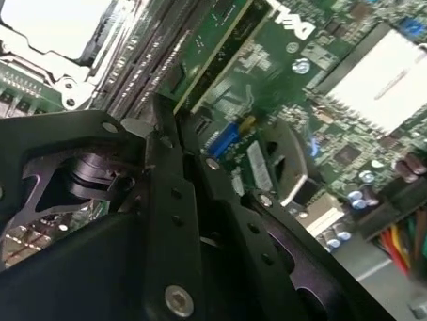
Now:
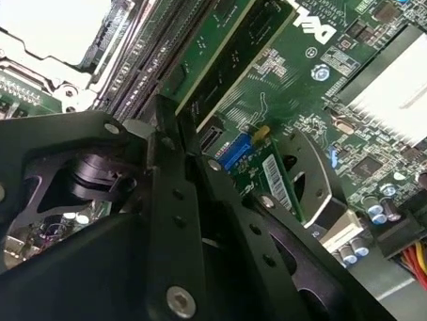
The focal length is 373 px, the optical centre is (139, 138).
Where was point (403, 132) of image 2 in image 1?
[377, 121]
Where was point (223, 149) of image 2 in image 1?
[213, 138]
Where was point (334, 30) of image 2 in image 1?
[313, 27]
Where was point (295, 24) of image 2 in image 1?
[277, 21]
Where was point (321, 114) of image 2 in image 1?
[303, 105]
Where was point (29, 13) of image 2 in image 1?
[32, 11]
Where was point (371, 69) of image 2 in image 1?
[346, 62]
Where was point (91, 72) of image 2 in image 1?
[89, 65]
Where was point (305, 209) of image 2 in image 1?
[282, 188]
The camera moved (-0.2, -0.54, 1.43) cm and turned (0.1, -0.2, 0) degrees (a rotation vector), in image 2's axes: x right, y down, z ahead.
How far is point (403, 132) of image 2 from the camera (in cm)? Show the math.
In image 1: (377, 121)
Lens distortion: small
Corrected for the turn = (377, 121) rotated by (-0.1, 0.2, 0) degrees = (379, 122)
Parallax in x = 379 − 403 = -24 px
Pixels from centre = 379 − 139 = 240 px
Depth = (focal length × move right − pixels from centre × move ahead) ÷ parallax = (373 × (-0.2) − 240 × 1.43) ÷ (-24) = (-74.6 − 343.2) ÷ (-24) = -417.8 ÷ (-24) = 17.4 cm
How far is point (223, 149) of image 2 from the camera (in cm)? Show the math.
In image 1: (213, 138)
Lens distortion: small
Corrected for the turn = (213, 138) rotated by (-0.1, 0.2, 0) degrees = (214, 139)
Parallax in y = 139 − 149 = -10 px
Pixels from centre = 139 − 138 = 1 px
Depth = (focal length × move down − pixels from centre × move ahead) ÷ parallax = (373 × (-0.54) − 1 × 1.43) ÷ (-10) = (-201.42 − 1.43) ÷ (-10) = -202.85 ÷ (-10) = 20.3 cm
